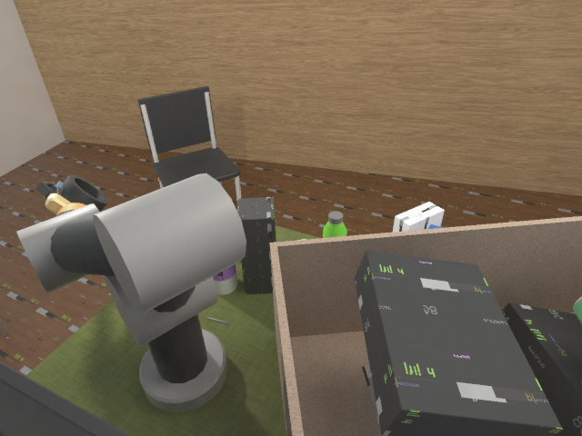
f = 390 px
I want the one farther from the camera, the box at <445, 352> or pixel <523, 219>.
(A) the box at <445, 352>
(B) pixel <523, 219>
(B) pixel <523, 219>
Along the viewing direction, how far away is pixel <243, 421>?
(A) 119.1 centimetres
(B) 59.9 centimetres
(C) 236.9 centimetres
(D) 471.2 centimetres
(B) 59.9 centimetres
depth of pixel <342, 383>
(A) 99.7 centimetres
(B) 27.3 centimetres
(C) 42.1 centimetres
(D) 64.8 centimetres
(D) 64.8 centimetres
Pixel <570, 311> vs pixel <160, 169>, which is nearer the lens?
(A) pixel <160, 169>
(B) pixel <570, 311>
(B) pixel <570, 311>
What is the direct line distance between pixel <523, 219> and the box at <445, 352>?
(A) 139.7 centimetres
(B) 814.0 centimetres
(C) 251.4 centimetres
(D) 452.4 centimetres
(C) 251.4 centimetres
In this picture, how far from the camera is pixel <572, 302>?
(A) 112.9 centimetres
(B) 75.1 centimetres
(B) 75.1 centimetres
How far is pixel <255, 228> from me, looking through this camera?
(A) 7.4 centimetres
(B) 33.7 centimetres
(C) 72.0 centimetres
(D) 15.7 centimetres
(C) 72.0 centimetres
